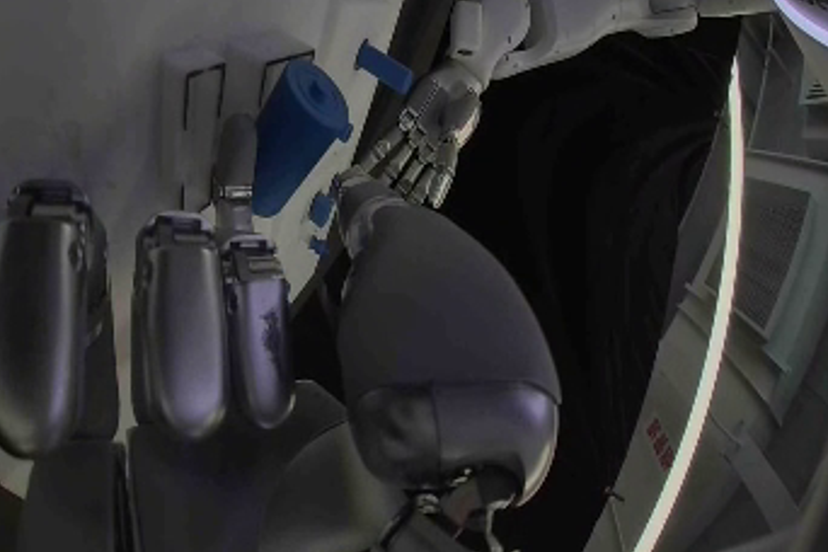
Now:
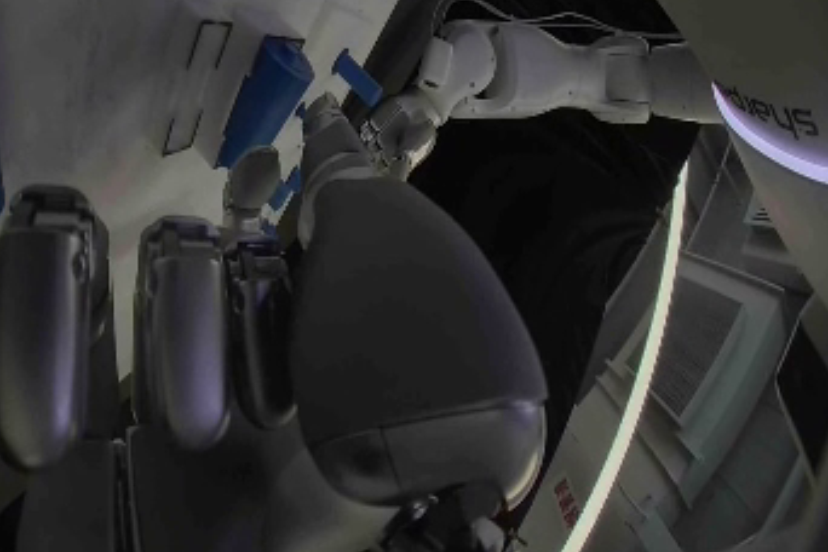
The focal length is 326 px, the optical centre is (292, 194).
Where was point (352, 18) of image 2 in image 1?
[366, 4]
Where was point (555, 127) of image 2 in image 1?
[602, 54]
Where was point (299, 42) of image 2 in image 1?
[308, 55]
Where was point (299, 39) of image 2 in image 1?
[308, 52]
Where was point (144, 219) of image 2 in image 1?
hidden
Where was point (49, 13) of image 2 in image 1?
[19, 128]
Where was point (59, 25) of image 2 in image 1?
[33, 136]
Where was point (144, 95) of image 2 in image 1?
[148, 168]
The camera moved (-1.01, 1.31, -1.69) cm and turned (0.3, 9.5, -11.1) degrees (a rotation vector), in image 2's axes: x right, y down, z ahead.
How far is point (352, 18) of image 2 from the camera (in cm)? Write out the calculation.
Same point in image 1: (366, 4)
Lens distortion: too large to triangulate
Depth by eye ~ 23.8 cm
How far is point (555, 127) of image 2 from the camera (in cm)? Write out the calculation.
Same point in image 1: (602, 54)
Lens distortion: too large to triangulate
Depth by eye ~ 92.4 cm
